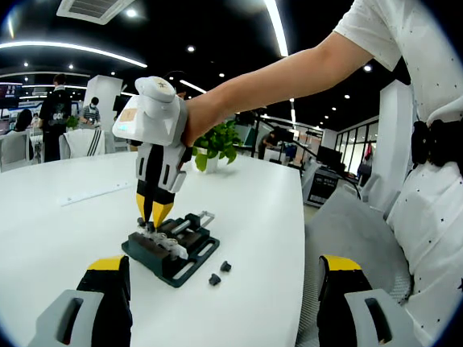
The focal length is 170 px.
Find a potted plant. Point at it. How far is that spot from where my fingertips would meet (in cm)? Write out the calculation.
Where the fingertips would meet: at (226, 266), depth ≈ 11.6 cm
Potted plant: at (216, 145), depth ≈ 82.1 cm
Forward = object depth - fingertip depth = 82.1 - 11.6 = 70.5 cm
Right of the fingertips ≈ -3.2 cm
Down from the fingertips ≈ -25.8 cm
Straight-line distance = √(forward² + right² + down²) = √(70.5² + (-3.2)² + (-25.8)²) = 75.1 cm
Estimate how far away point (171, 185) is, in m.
0.22
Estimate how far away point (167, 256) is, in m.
0.22
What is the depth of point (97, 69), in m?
3.40
